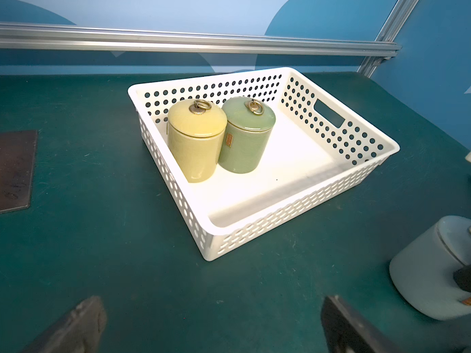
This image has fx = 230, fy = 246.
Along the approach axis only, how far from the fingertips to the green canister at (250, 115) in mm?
241mm

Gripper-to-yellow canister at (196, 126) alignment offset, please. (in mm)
left by 21mm, then up by 7mm

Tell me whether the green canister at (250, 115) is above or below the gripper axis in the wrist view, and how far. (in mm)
up by 11mm

